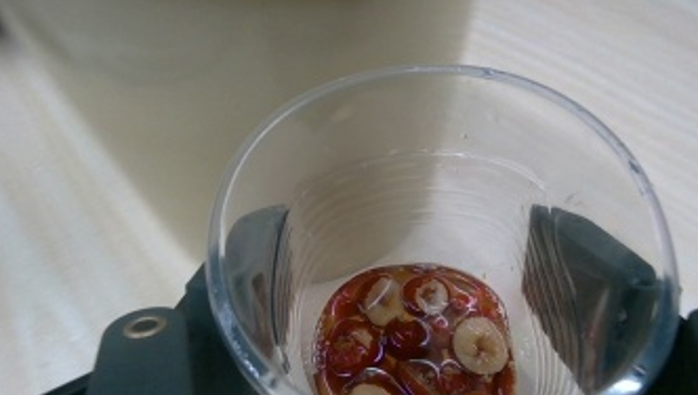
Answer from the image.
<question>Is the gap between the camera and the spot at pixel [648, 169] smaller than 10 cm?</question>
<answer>no</answer>
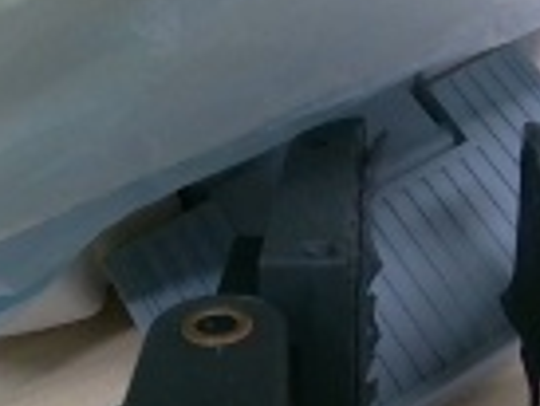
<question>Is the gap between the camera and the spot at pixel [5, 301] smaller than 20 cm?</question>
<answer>yes</answer>
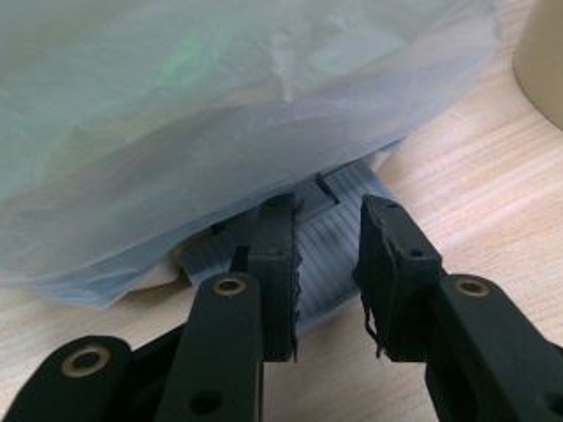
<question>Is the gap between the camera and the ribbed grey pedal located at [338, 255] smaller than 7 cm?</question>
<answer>no</answer>
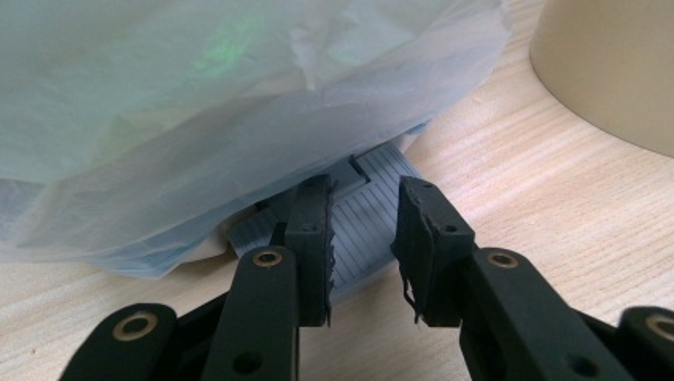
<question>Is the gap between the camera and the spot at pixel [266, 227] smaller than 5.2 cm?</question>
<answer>no</answer>
